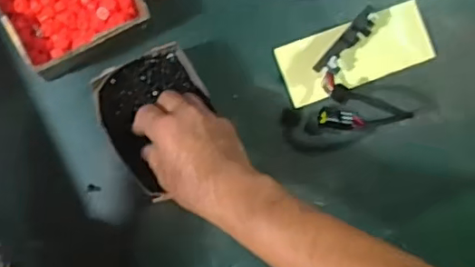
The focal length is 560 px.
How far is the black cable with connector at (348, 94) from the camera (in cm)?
64.2
